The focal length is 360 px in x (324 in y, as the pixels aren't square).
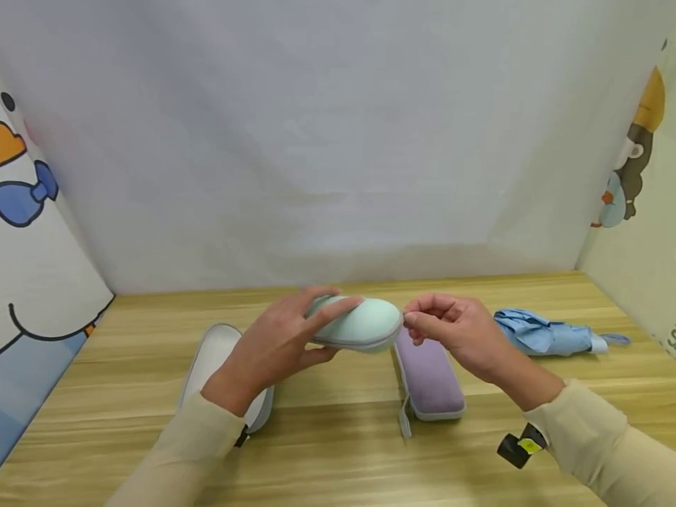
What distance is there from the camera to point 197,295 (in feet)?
2.355

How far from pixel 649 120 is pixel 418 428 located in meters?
0.670

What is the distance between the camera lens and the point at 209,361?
566mm

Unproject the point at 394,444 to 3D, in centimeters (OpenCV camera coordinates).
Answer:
(7.7, 28.9, 49.0)

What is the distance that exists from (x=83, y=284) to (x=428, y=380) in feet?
2.097

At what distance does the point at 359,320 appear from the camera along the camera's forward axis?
38.8cm

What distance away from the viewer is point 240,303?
26.94 inches

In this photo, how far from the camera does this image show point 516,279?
75.8 cm

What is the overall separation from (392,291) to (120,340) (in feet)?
1.674

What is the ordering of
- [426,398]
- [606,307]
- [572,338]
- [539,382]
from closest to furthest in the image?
[539,382] → [426,398] → [572,338] → [606,307]

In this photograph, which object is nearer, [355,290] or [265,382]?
[265,382]

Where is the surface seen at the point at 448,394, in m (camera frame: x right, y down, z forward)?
(0.154, 0.218, 0.502)

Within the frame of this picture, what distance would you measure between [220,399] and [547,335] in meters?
0.503

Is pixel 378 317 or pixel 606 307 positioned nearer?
pixel 378 317

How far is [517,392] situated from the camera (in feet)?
1.184

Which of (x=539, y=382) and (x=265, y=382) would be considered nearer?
(x=539, y=382)

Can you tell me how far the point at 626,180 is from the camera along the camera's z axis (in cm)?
65.9

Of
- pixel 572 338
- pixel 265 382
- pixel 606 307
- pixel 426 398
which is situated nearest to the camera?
pixel 265 382

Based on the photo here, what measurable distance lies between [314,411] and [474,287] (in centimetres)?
41.4

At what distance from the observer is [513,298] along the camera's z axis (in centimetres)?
70.1

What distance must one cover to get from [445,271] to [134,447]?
61.8 cm

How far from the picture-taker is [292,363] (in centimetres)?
39.2

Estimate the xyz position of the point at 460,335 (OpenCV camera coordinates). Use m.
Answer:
(0.128, 0.095, 0.375)
